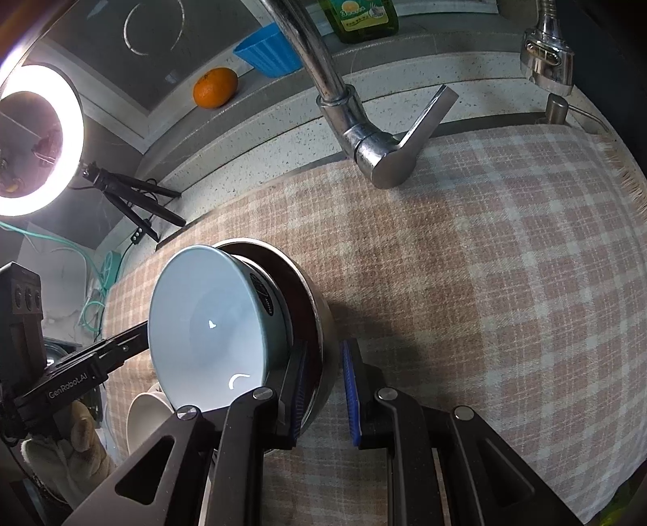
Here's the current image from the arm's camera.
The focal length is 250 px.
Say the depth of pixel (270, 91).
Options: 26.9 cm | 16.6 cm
26.9 cm
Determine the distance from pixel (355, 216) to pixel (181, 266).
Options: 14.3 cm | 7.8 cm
14.3 cm
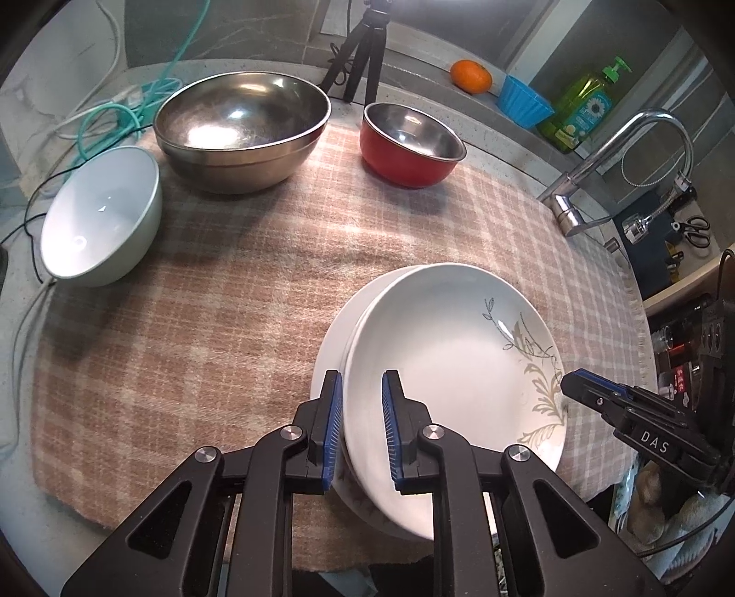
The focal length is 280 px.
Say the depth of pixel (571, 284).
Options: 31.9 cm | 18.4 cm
31.9 cm
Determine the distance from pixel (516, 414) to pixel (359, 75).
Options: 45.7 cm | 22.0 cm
45.7 cm
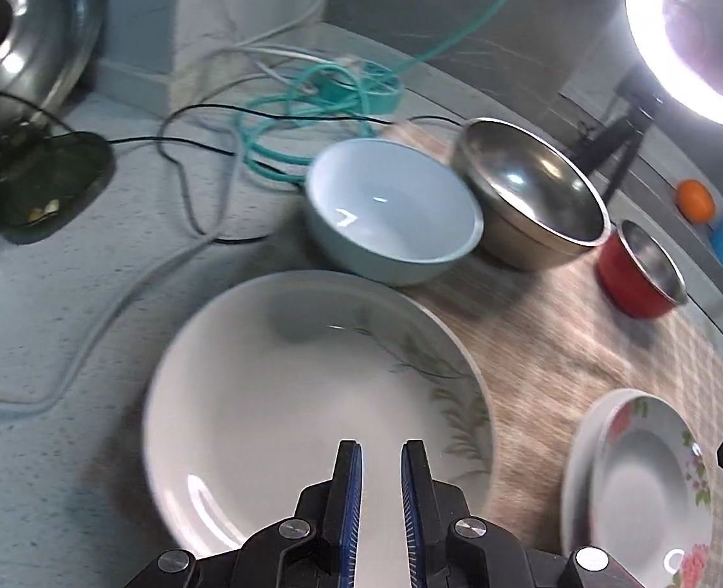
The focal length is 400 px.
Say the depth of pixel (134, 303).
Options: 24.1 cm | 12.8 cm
24.1 cm
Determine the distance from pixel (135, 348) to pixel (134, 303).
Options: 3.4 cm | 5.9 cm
3.4 cm
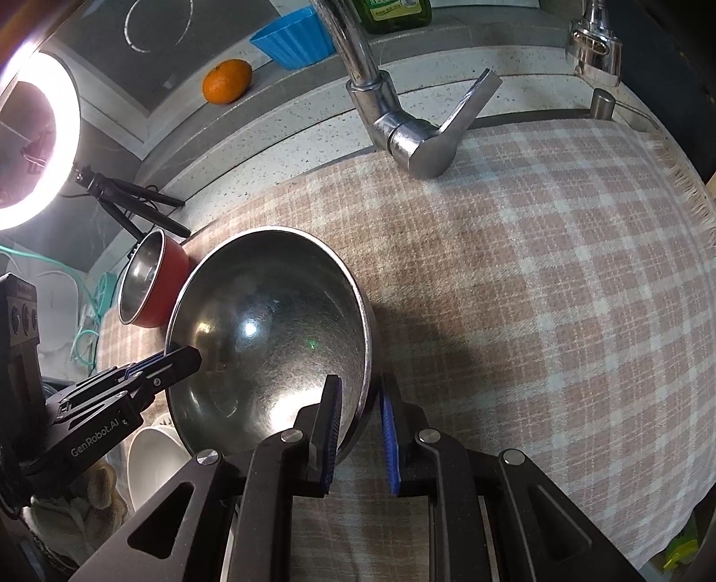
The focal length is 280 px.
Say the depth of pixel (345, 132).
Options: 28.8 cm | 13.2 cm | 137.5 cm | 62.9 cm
28.8 cm
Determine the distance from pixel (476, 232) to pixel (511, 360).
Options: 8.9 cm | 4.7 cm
8.9 cm
